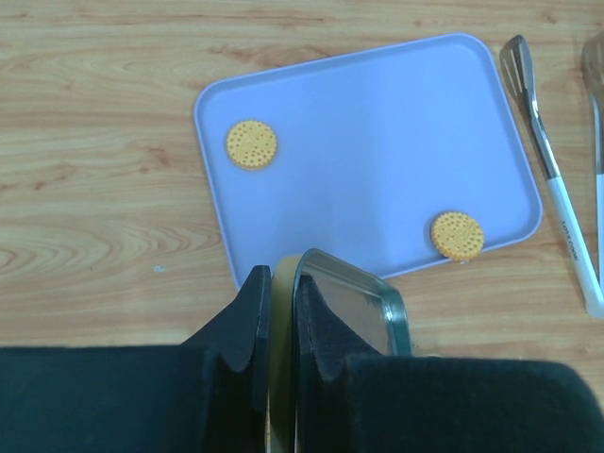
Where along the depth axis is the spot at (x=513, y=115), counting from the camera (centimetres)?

43.3 cm.

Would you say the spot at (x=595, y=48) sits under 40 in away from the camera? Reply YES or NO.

YES.

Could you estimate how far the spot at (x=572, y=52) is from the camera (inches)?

17.7 in.

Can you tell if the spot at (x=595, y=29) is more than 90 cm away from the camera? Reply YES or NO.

NO.

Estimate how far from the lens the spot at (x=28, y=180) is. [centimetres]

36.6 cm.

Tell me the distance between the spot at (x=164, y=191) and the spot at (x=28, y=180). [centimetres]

12.5 cm.

